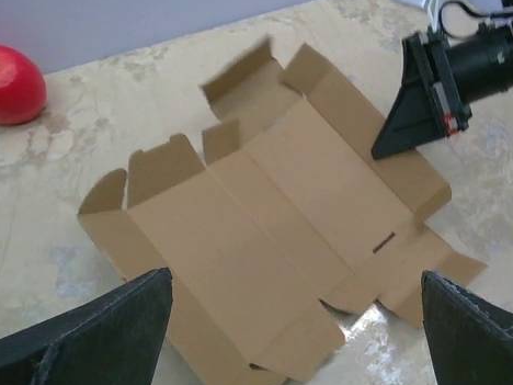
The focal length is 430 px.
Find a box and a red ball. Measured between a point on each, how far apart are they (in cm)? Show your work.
Box: at (293, 224), depth ≈ 44.6 cm
Red ball: at (2, 85), depth ≈ 42.1 cm
Offset in the image plane ≈ 32.0 cm
Depth offset = 44.6 - 42.1 = 2.5 cm
Distance = sqrt(offset in the image plane^2 + depth offset^2) = sqrt(32.0^2 + 2.5^2) = 32.1 cm
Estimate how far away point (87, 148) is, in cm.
46.4
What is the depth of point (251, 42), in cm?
60.9
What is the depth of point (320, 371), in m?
0.38
